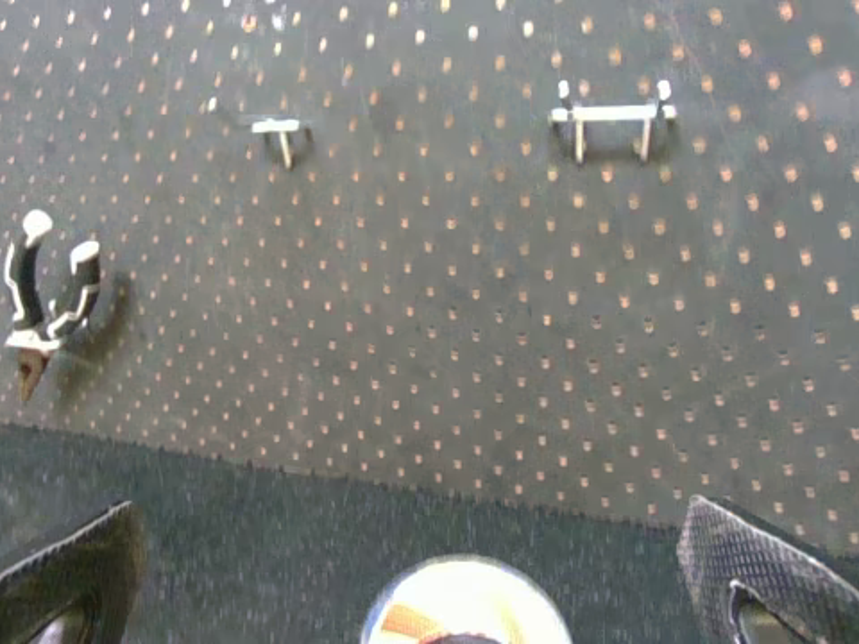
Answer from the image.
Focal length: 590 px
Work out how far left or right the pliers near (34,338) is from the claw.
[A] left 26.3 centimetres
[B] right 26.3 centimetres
A
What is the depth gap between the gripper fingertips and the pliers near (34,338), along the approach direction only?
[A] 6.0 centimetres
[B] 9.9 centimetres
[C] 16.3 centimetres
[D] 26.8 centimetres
D
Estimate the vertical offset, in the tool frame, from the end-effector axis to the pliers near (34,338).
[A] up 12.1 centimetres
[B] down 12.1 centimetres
B
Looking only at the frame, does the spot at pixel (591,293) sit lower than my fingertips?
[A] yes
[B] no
B
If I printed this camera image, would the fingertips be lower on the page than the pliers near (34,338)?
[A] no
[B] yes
B
